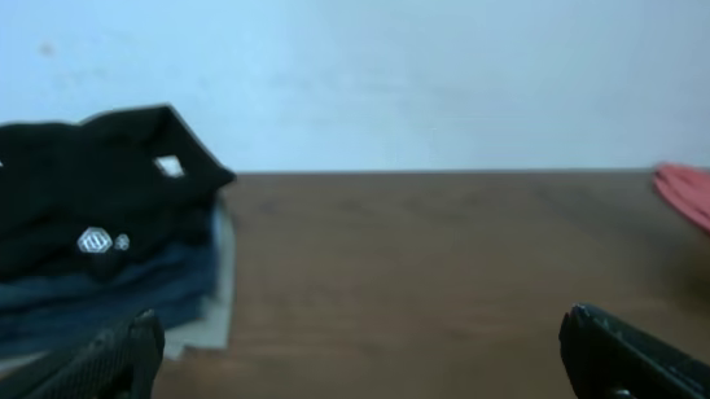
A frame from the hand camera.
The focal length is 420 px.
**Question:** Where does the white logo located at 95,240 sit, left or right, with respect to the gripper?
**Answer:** left

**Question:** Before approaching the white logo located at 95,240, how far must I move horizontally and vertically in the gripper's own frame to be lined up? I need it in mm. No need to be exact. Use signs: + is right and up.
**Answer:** -203, -109

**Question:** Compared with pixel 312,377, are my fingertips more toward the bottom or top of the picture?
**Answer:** top

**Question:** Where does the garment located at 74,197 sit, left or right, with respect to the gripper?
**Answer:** left

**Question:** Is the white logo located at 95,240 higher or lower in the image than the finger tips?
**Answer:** higher

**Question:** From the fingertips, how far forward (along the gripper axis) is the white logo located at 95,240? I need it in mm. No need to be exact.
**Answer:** 191

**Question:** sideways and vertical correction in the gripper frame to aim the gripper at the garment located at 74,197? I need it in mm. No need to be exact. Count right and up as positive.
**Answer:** -223, -82

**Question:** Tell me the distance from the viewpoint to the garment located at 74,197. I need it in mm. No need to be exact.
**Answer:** 321

